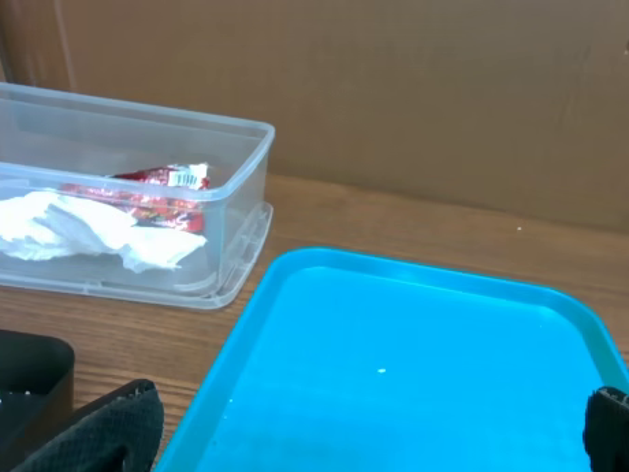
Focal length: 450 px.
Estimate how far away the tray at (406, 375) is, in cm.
33.5
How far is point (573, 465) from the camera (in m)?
0.282
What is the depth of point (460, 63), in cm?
52.3
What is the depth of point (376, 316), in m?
0.379
